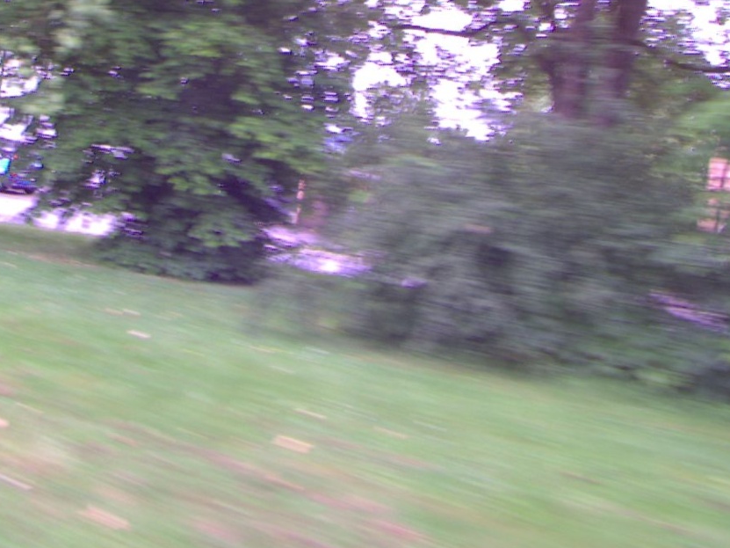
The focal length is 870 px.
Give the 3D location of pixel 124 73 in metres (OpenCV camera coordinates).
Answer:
(-3.54, -2.83, 12.37)

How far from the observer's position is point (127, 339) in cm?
702

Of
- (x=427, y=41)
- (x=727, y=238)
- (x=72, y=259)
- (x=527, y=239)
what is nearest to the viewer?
(x=727, y=238)

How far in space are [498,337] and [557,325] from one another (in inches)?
21.7

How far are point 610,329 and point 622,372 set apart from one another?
1347 millimetres

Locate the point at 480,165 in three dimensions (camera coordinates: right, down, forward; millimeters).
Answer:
(1041, -954, 7967)

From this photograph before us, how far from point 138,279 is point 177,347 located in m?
4.80

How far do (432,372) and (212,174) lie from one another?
592 cm

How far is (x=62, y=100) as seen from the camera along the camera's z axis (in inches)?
458

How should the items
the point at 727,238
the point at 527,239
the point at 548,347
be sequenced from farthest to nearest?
the point at 527,239, the point at 548,347, the point at 727,238

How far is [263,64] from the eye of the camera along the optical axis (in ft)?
43.0

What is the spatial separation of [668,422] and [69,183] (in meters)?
9.47

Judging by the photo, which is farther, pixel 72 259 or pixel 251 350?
pixel 72 259

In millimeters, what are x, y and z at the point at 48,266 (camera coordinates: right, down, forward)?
(-4196, -100, 11236)

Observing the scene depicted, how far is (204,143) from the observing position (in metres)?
12.9

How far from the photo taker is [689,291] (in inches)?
301

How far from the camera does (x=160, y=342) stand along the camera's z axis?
7.15 m

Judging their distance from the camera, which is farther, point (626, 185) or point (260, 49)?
point (260, 49)

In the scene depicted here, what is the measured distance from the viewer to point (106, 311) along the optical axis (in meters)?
8.12

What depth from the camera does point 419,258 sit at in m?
8.04

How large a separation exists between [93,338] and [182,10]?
705cm

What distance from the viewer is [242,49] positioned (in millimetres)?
11362
